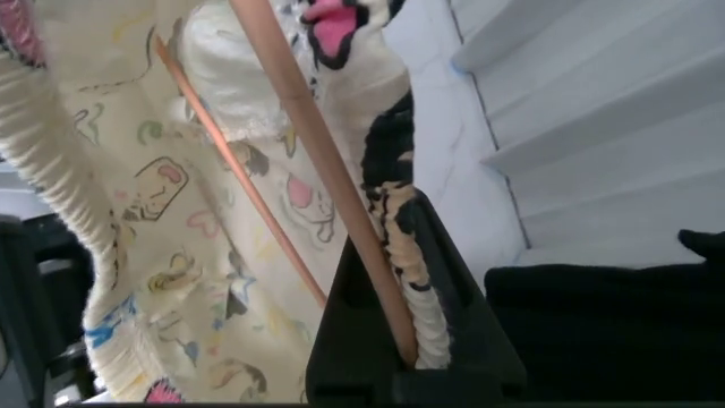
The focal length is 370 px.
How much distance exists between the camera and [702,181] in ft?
3.06

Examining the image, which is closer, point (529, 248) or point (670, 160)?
point (670, 160)

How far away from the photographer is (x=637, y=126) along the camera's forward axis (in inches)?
40.92

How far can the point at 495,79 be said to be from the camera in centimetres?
141.5

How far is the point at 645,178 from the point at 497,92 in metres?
0.59

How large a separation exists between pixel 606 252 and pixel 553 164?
0.34 m

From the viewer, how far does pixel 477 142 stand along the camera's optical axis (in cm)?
144.8

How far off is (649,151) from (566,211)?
0.32 metres

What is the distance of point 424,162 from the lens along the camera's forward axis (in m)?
1.33

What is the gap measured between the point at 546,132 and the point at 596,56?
254 mm

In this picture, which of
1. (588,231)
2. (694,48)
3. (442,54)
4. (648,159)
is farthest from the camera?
(442,54)

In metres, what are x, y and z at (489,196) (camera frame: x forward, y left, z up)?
(1.423, -0.502, 0.033)

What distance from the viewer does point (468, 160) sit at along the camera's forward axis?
1.41 metres

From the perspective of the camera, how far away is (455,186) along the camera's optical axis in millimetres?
1370

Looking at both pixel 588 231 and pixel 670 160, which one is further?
pixel 588 231

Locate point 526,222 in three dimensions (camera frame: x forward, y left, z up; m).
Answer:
(1.432, -0.647, -0.069)

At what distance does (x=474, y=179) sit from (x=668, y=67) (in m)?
0.65

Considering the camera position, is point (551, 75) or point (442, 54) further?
point (442, 54)

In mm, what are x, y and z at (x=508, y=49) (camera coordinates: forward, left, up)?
(1324, -535, 564)

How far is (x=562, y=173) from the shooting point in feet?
4.17

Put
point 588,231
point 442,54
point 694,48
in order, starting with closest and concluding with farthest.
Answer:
point 694,48
point 588,231
point 442,54

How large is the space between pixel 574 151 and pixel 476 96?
1.466ft

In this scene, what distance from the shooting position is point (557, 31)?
117.9 centimetres
